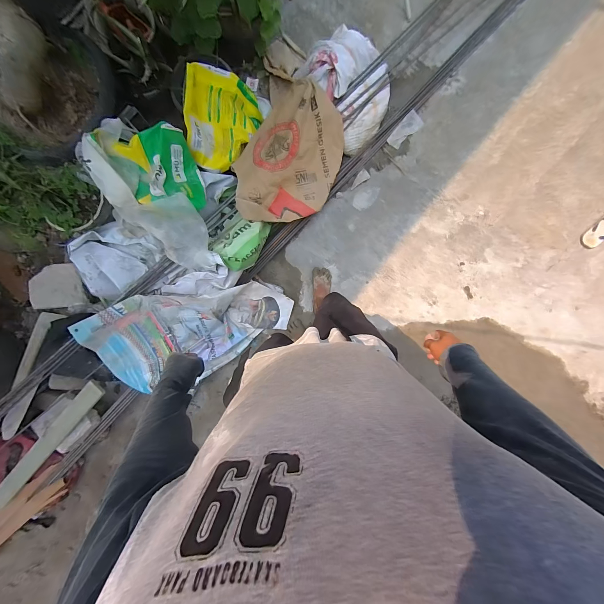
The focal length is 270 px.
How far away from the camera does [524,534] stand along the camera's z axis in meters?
0.137

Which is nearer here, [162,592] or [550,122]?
[162,592]

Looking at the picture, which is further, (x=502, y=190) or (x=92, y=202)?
(x=502, y=190)

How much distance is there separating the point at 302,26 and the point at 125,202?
1.350m

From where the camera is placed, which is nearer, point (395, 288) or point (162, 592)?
point (162, 592)

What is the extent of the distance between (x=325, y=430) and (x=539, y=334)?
1590 mm

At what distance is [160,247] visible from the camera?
1.074 m

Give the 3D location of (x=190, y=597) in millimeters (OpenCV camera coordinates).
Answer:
(-55, 146, 132)

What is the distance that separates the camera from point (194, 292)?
3.686ft

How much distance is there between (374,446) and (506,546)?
0.276ft

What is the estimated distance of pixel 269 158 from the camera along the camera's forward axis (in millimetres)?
1186

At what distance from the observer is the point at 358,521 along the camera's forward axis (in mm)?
154

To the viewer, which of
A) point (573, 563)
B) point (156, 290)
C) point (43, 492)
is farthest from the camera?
point (43, 492)

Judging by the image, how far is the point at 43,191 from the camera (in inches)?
40.99

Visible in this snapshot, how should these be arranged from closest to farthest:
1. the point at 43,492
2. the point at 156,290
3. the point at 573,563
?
the point at 573,563
the point at 156,290
the point at 43,492

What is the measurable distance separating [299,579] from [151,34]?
1846mm

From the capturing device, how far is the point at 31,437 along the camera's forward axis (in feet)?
3.983

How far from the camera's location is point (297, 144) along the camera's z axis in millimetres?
1170

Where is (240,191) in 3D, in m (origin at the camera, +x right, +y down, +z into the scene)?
(-0.267, -0.476, 1.152)

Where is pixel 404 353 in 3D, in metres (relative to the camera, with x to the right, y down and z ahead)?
(0.507, 0.257, 1.325)

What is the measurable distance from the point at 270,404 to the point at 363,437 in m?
0.091

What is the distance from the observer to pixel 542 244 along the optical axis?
134.2 centimetres

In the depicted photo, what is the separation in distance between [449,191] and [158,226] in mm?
1385
